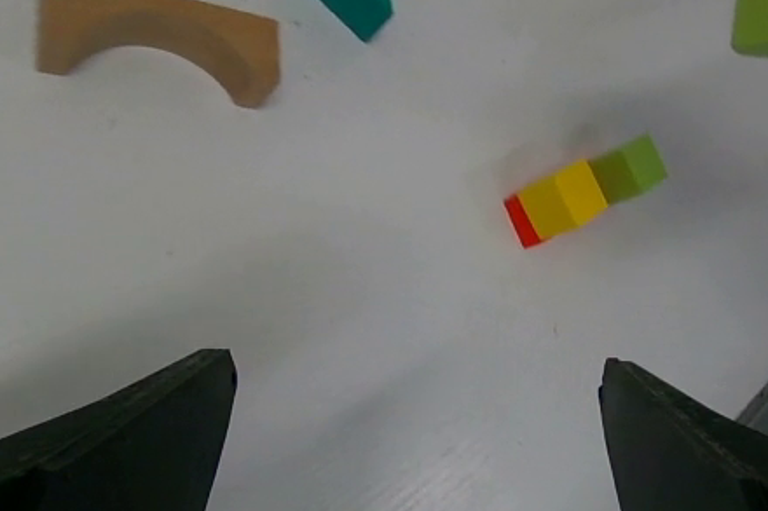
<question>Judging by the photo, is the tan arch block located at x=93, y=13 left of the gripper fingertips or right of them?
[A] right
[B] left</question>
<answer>[B]</answer>
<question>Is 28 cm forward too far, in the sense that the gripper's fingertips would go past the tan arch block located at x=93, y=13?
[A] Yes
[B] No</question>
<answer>[A]</answer>
